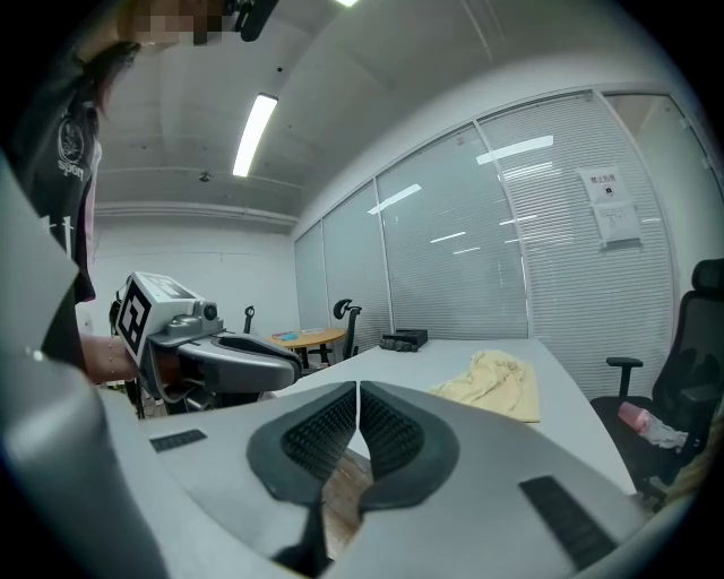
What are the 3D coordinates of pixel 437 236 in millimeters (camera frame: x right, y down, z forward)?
(564, -444, 1203)

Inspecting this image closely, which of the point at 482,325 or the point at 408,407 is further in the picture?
the point at 482,325

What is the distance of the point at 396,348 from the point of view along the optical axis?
0.981 m

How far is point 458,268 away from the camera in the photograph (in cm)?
110.6

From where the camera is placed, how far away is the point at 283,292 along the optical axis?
2.916 m

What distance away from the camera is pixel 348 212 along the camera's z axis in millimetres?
1920

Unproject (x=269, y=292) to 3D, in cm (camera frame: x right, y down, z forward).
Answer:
(-163.0, -5.2, 278.0)

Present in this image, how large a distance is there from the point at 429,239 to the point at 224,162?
334.2cm

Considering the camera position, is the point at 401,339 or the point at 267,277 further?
the point at 267,277

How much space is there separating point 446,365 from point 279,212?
365.0 centimetres

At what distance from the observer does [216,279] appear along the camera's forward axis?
2.294m

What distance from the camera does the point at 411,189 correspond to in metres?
1.323

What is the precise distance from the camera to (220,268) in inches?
92.38

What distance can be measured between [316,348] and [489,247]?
6.150 ft

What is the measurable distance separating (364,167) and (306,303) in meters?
2.170

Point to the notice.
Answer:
(612, 207)

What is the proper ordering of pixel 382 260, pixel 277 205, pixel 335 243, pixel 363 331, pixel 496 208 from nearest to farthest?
1. pixel 496 208
2. pixel 382 260
3. pixel 363 331
4. pixel 335 243
5. pixel 277 205

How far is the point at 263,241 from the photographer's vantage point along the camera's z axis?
2.837m
